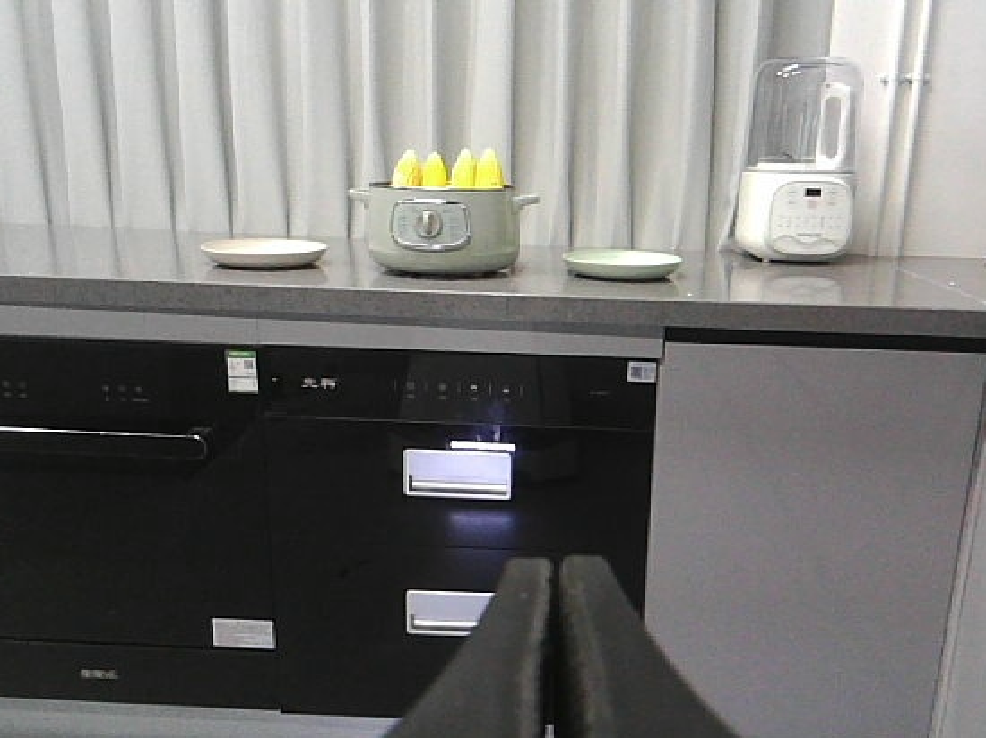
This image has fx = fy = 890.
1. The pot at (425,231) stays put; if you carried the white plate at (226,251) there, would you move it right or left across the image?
right
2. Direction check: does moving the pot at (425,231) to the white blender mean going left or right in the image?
right
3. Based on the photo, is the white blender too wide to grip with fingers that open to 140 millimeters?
yes
